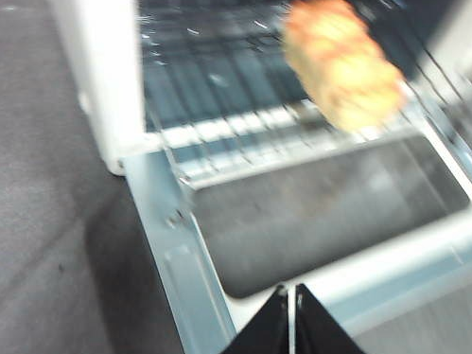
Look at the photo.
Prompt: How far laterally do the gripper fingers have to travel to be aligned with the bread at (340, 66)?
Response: Approximately 3.2 cm right.

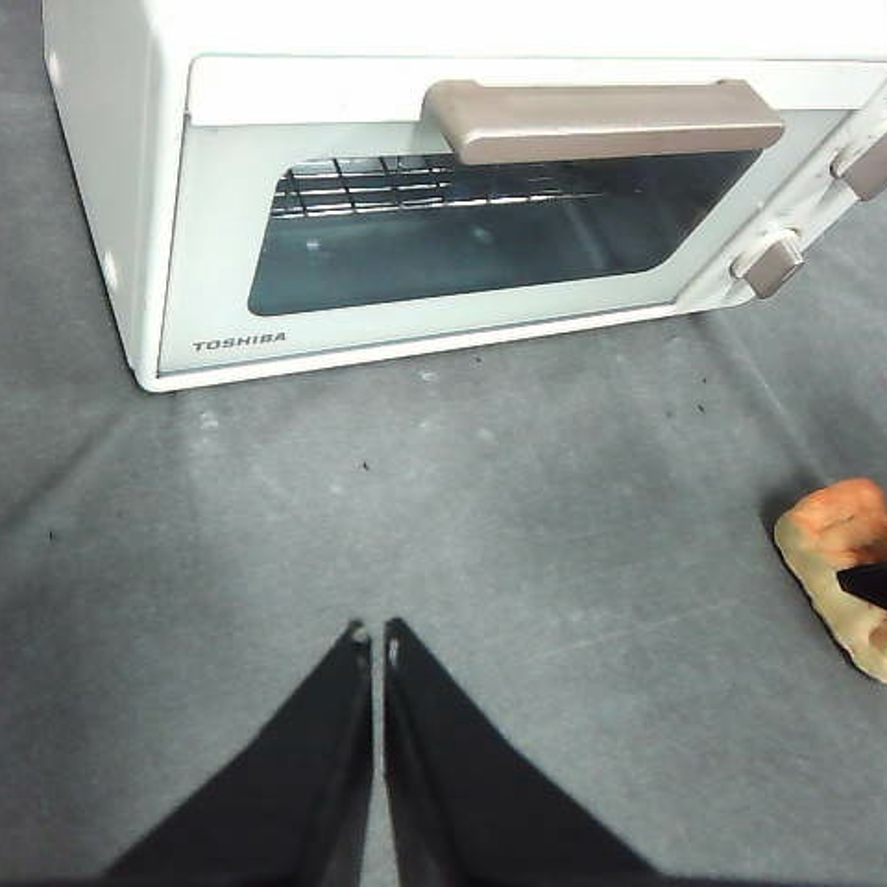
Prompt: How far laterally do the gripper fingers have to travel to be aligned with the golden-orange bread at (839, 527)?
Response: Approximately 23.4 cm right.

